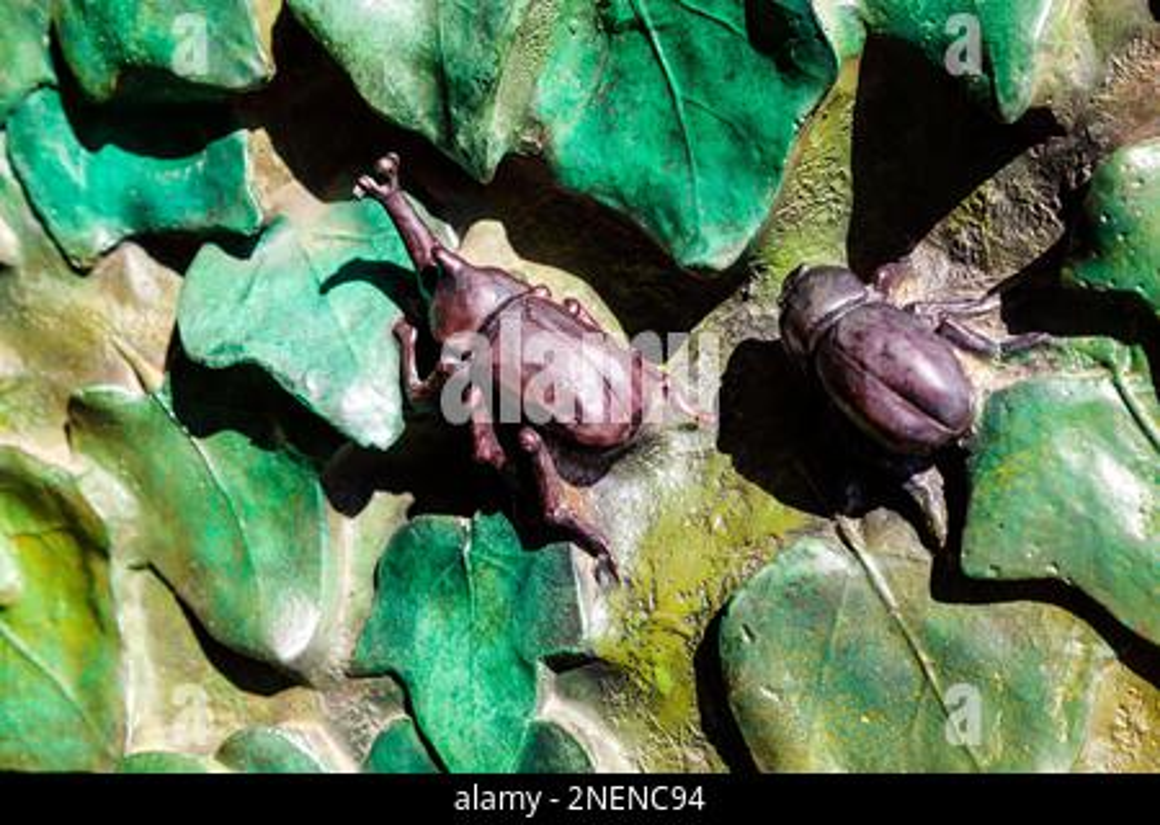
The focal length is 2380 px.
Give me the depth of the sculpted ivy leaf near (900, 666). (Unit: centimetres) From the viewpoint of this photo, the sculpted ivy leaf near (900, 666) is 47.4 cm away.
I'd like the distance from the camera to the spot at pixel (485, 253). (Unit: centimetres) The spot at pixel (485, 253) sits 51.0 cm from the camera.
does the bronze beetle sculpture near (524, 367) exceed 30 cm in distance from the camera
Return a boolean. True
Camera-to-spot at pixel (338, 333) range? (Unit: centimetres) The spot at pixel (338, 333) has a depth from the camera of 49.9 cm.
